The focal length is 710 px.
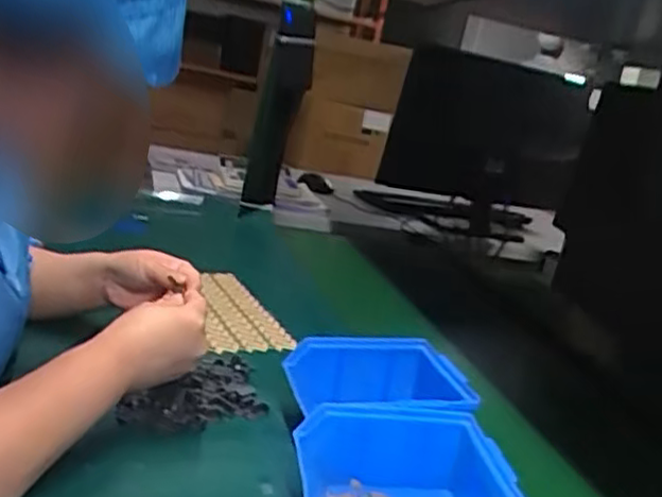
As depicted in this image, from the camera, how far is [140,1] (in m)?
0.436

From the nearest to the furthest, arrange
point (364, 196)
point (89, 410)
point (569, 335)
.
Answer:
point (89, 410)
point (569, 335)
point (364, 196)

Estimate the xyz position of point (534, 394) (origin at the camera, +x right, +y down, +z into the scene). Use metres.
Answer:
(0.328, 0.235, 1.142)

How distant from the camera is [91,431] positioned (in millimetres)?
547

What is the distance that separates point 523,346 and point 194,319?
732 millimetres

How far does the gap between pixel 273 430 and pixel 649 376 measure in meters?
0.750

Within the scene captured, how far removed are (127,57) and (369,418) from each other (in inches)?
11.88

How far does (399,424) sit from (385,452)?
2.5 centimetres

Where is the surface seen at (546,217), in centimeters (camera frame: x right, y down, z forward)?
(50.2, -7.3, 164.4)

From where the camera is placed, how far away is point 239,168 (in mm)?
1358

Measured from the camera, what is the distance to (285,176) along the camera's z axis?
141.7 cm

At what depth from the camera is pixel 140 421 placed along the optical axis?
22.51 inches

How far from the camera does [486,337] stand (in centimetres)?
118.1

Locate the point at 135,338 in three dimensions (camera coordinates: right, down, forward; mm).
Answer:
(-140, 64, 508)

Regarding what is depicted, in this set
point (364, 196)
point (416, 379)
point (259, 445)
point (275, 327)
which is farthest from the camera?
point (364, 196)

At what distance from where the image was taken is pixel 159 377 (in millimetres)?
533

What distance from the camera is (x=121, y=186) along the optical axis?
50.2 cm

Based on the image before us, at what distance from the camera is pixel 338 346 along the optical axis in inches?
25.29

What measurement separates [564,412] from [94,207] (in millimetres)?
872

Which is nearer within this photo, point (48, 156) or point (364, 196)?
point (48, 156)

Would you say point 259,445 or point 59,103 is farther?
point 259,445

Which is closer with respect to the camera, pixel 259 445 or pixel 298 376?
pixel 259 445

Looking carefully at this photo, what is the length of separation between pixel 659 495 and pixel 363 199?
846mm
